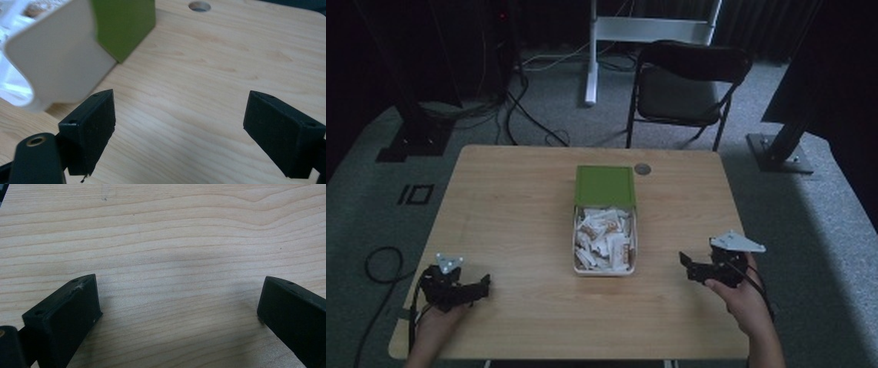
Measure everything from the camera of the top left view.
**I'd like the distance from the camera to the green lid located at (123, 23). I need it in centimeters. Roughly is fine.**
I'd say 23 cm.

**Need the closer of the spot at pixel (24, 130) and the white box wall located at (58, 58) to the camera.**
The white box wall located at (58, 58), by the look of it.

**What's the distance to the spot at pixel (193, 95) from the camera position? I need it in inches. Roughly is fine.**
Close to 9 in.

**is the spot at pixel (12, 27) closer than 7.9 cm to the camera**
No

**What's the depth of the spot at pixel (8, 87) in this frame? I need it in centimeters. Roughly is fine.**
17 cm or so.

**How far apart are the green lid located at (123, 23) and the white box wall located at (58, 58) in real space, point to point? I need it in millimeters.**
They're about 106 mm apart.

